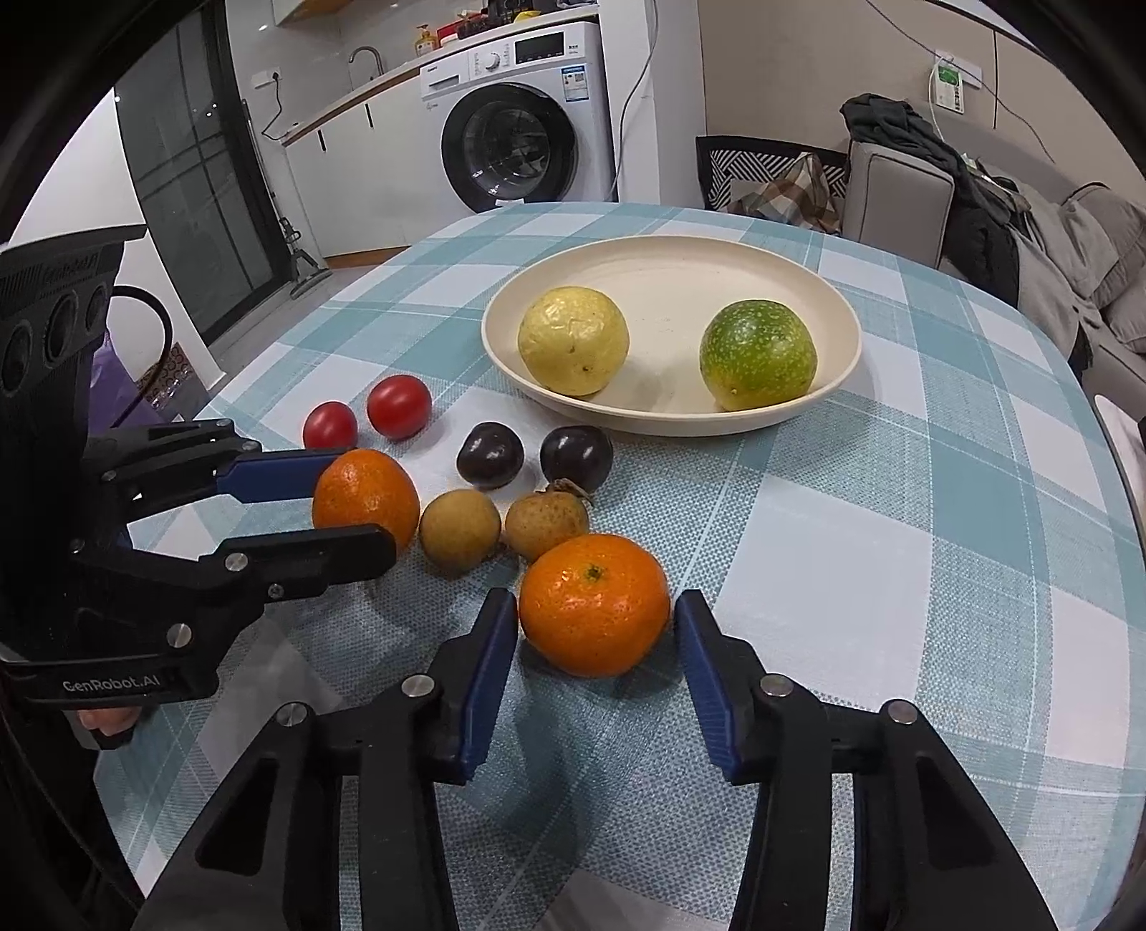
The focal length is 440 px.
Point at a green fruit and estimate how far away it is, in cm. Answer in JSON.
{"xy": [758, 350], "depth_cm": 14.4}
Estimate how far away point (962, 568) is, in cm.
12.4
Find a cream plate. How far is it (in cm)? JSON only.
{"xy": [670, 286], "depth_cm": 25.4}
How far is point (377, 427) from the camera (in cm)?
18.6
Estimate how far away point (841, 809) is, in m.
0.086
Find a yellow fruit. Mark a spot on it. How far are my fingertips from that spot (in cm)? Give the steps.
Where the fingertips would meet: at (597, 617), depth ~ 12.9 cm
Yellow fruit: at (571, 334), depth ~ 16.0 cm
Forward = object depth - fingertip depth = 16.0 - 12.9 = 3.1 cm
Right of the fingertips ~ -1.0 cm
Down from the fingertips ~ -9.8 cm
Straight-line distance = sqrt(forward**2 + right**2 + down**2) = sqrt(3.1**2 + (-1.0)**2 + (-9.8)**2) = 10.3 cm
